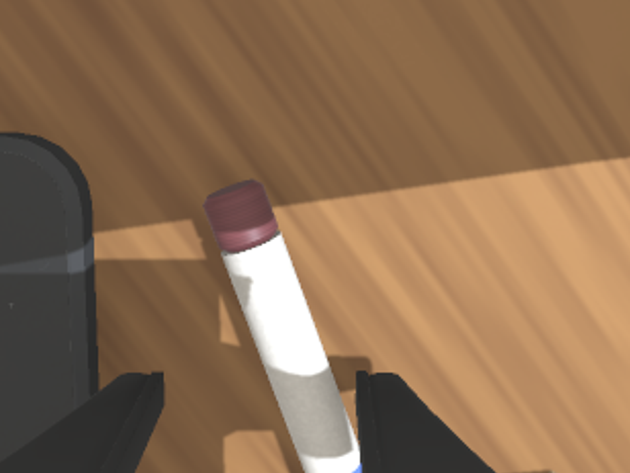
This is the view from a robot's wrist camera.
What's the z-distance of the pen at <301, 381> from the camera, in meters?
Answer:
0.119
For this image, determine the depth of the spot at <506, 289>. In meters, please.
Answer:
0.124
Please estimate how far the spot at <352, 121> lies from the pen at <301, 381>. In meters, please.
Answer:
0.040
